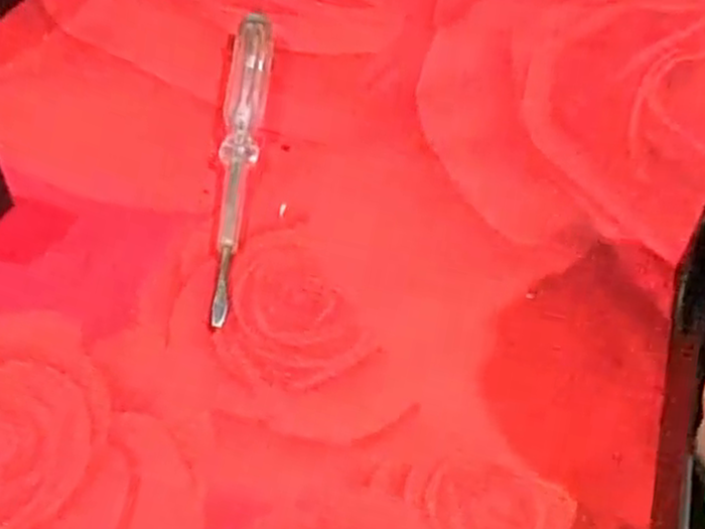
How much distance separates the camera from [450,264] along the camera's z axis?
0.827 feet

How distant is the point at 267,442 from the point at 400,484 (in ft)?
0.123

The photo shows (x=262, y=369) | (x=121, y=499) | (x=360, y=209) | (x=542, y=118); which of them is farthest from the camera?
(x=542, y=118)

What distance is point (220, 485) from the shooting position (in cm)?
20.0

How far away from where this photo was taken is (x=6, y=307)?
0.743 feet

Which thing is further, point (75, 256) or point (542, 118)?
point (542, 118)

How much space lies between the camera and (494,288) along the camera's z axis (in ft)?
0.810

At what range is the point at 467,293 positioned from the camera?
24.6cm

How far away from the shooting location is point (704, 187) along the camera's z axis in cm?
27.8

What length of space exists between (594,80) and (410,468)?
180mm

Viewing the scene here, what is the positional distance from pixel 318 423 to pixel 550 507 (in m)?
0.065

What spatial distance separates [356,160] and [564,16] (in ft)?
0.406

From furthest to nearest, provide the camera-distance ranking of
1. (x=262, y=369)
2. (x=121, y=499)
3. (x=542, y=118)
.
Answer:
(x=542, y=118) > (x=262, y=369) > (x=121, y=499)

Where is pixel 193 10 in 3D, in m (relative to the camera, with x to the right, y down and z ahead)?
(-0.064, -0.102, 0.316)

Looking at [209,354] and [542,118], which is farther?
[542,118]

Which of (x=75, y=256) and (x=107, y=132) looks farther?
(x=107, y=132)

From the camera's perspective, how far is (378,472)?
206mm

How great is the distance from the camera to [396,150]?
277 mm

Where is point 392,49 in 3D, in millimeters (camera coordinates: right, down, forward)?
(15, -84, 310)

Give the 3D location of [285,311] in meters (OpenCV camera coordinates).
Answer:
(-0.020, 0.014, 0.235)

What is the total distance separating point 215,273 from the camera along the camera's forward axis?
23.9 cm

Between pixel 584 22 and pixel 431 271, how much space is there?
0.146 m

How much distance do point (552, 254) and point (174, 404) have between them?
12.9 centimetres
